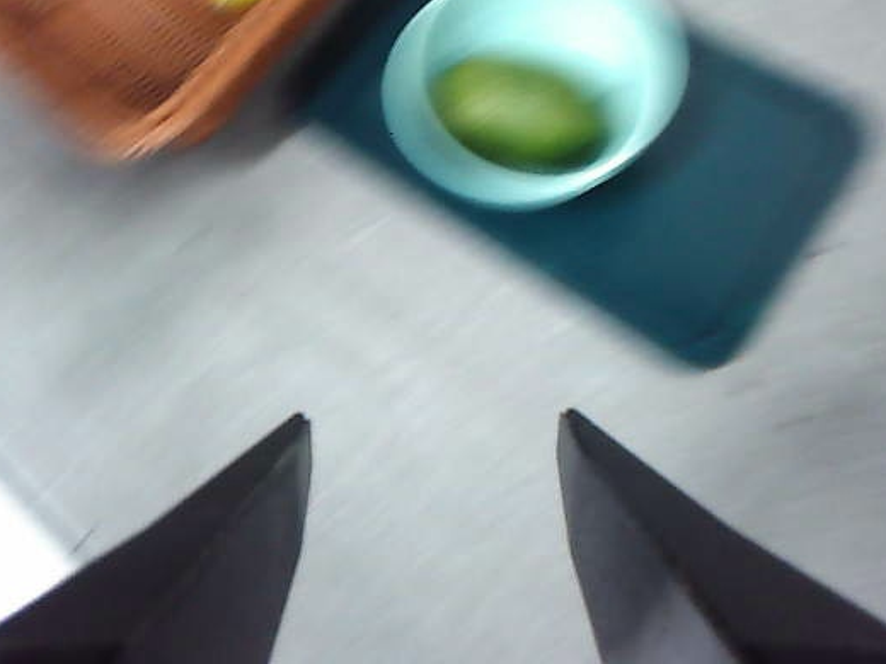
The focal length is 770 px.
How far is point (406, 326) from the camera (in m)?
0.375
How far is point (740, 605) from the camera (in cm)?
7.1
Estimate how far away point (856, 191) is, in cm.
36.2
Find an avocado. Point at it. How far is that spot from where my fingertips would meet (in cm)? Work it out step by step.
Where the fingertips would meet: at (437, 437), depth ≈ 12.3 cm
Avocado: at (518, 113), depth ≈ 34.6 cm
Forward = object depth - fingertip depth = 34.6 - 12.3 = 22.3 cm
Right of the fingertips ≈ 3.9 cm
Down from the fingertips ≈ -9.3 cm
Straight-line distance = √(forward² + right² + down²) = √(22.3² + 3.9² + (-9.3)²) = 24.5 cm
